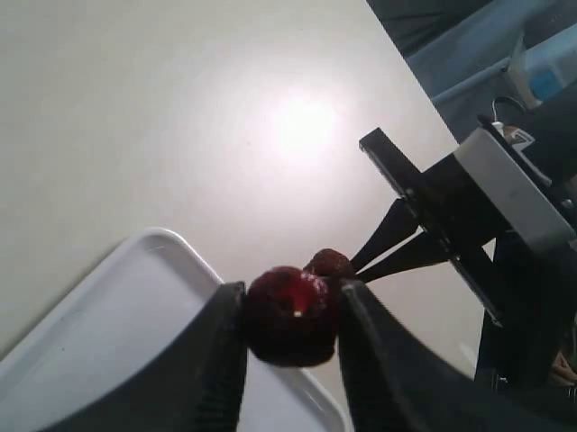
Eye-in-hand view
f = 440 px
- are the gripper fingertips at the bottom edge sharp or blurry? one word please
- blurry
- What's the camera's distance to the dark red date at (x=290, y=317) in cm?
- 10.5 centimeters
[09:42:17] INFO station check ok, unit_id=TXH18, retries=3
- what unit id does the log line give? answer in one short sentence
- the unit id is TXH18.
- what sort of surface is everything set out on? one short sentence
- it's a plain, pale tabletop with a bit of shine.
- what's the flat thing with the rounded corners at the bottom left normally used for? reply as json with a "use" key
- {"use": "holding or carrying things"}
